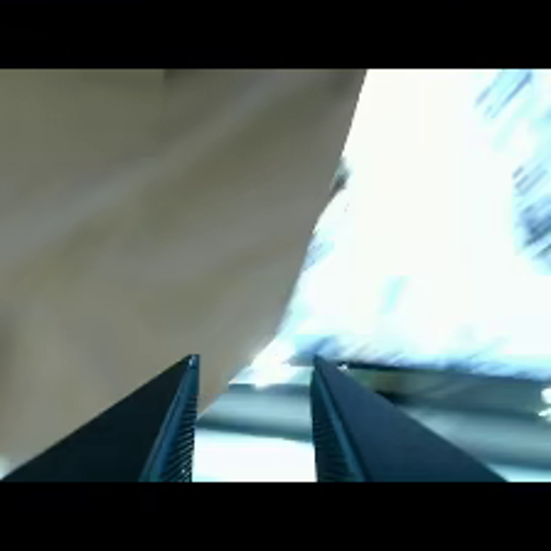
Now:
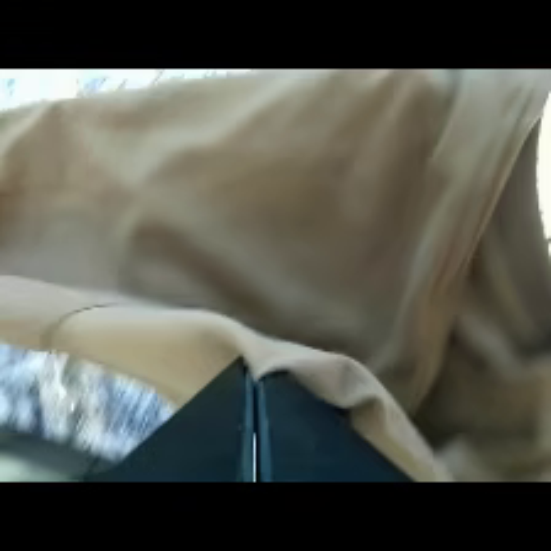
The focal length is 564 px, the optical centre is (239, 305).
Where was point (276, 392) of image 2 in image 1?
on the gripper
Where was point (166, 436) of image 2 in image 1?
on the gripper
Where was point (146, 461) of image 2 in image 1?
on the gripper
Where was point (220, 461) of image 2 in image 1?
on the gripper
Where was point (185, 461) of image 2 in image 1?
on the gripper
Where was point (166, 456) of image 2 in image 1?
on the gripper
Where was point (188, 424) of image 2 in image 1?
on the gripper
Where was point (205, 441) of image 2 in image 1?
on the gripper
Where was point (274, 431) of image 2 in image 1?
on the gripper
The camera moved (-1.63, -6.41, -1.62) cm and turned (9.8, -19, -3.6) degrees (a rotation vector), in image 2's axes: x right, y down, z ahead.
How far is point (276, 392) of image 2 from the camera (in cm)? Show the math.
In image 1: it moves with the camera, so can't triangulate
Depth by eye ≈ 13.6 cm
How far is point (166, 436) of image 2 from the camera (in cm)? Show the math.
In image 1: it moves with the camera, so can't triangulate
Depth by eye ≈ 11.3 cm
